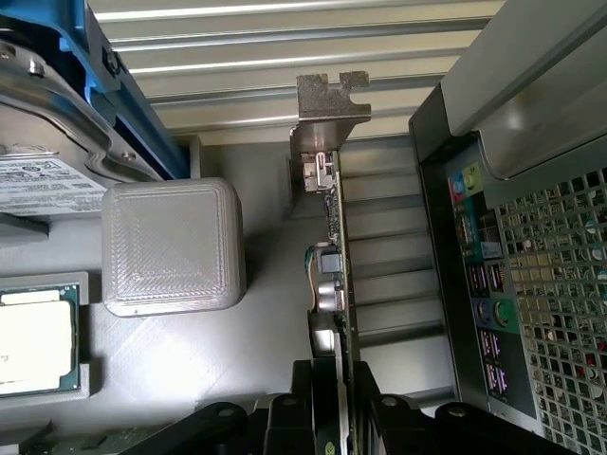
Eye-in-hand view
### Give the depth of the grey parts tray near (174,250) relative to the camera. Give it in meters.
approximately 0.078 m

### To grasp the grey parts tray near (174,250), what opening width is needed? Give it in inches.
approximately 1.2 in

